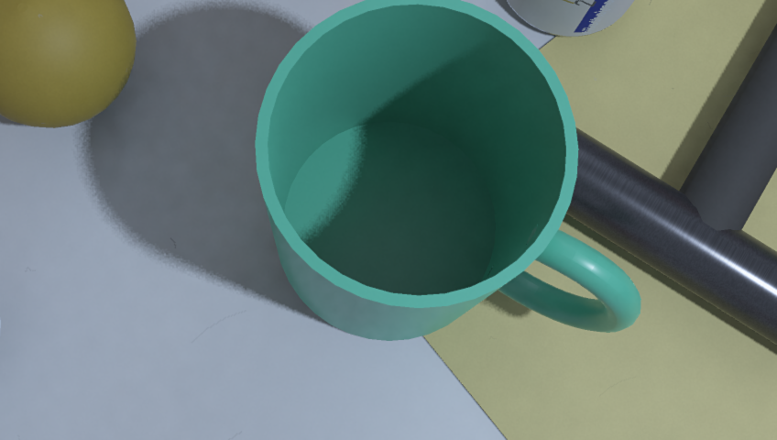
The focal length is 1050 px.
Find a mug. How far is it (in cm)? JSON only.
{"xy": [426, 173], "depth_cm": 36.6}
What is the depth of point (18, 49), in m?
0.315
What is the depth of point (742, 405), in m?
0.362
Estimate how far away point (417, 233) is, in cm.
36.2
